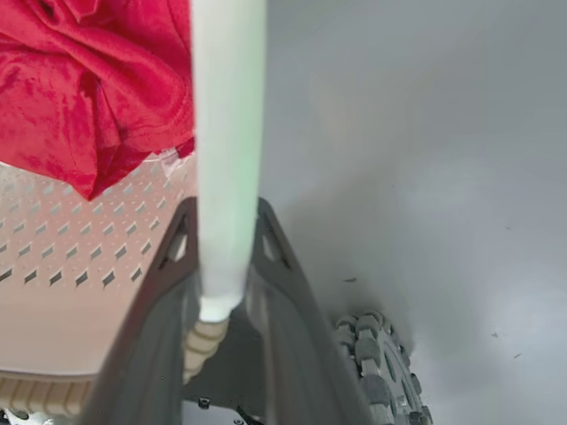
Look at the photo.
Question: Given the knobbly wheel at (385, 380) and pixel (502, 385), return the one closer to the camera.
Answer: knobbly wheel at (385, 380)

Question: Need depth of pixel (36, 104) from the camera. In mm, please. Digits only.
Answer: 189

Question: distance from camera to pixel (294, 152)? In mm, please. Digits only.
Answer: 369

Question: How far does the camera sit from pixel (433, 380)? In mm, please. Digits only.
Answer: 567

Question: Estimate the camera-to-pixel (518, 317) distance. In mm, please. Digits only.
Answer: 489

